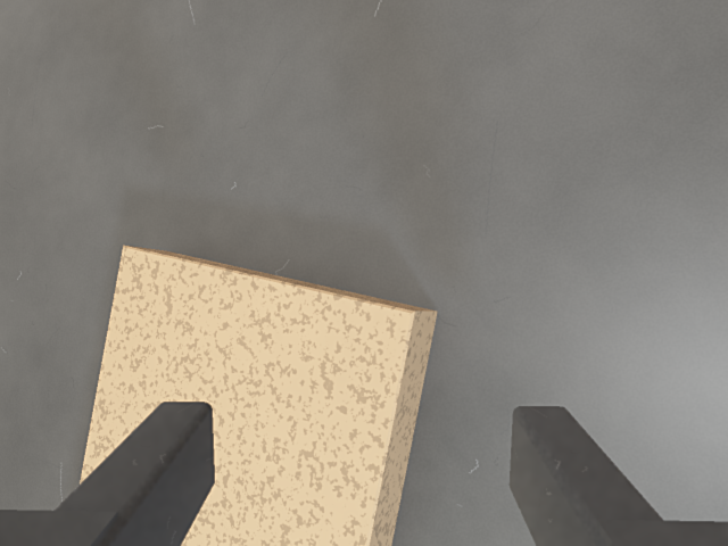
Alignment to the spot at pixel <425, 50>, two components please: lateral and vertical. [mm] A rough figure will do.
22 to the right, 115 up

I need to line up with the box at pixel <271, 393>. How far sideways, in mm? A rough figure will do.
33 to the left

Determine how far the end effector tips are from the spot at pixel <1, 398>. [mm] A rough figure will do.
252

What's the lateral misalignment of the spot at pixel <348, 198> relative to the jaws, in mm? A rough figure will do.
7 to the left

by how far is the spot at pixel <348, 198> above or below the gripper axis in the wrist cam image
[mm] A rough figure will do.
60 up

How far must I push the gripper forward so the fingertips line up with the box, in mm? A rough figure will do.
55

